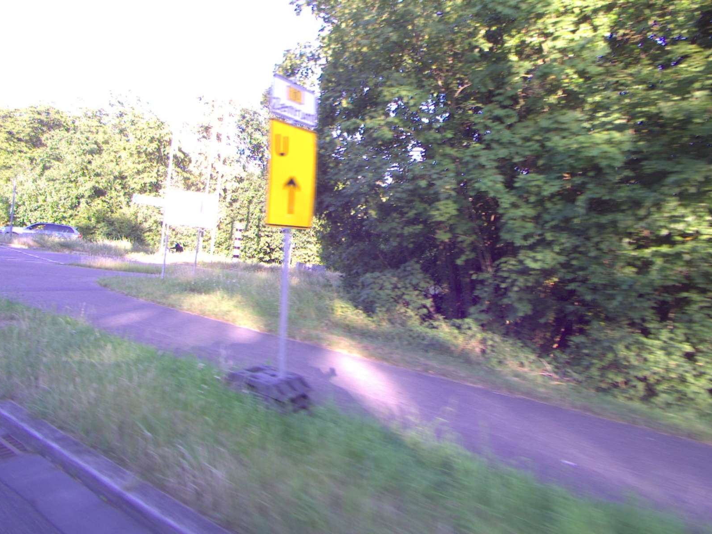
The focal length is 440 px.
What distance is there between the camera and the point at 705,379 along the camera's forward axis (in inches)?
215

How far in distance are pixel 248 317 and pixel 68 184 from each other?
159 ft

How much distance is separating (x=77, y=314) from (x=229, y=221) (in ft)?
145

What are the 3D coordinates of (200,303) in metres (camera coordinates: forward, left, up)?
(10.32, 3.61, -0.81)

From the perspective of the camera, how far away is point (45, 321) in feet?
20.7

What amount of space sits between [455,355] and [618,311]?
2.70 m

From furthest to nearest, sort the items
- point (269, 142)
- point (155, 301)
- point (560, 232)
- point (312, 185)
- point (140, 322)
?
point (155, 301) → point (140, 322) → point (560, 232) → point (312, 185) → point (269, 142)

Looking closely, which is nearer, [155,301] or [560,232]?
[560,232]

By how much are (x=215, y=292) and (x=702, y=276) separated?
11396 mm

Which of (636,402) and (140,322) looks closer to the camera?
(636,402)

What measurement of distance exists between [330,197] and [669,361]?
7.03m

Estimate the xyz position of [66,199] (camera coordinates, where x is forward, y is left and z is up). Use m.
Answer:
(46.20, 29.64, 6.68)

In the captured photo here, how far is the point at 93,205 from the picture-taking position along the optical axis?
47053mm

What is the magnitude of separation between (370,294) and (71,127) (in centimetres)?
5913

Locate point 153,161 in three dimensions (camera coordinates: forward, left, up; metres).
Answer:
(55.65, 25.07, 12.54)

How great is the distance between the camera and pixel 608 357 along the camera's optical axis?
6.30m

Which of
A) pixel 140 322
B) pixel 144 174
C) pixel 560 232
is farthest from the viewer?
pixel 144 174

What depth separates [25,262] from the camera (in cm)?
1739

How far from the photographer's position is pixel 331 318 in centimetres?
928

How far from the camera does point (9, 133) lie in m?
52.4

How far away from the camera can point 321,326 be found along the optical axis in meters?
8.69

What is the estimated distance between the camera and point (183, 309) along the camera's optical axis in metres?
9.57

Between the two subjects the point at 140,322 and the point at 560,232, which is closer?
the point at 560,232
